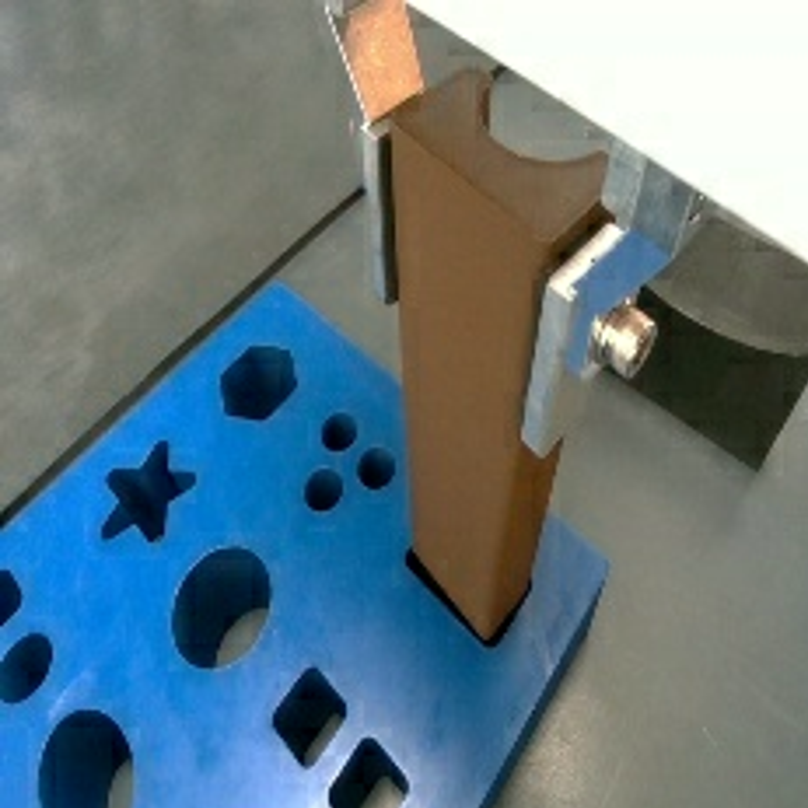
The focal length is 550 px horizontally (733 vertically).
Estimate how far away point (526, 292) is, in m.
0.114
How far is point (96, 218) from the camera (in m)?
0.343
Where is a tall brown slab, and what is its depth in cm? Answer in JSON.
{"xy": [484, 229], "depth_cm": 11.7}
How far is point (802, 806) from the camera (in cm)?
23.7
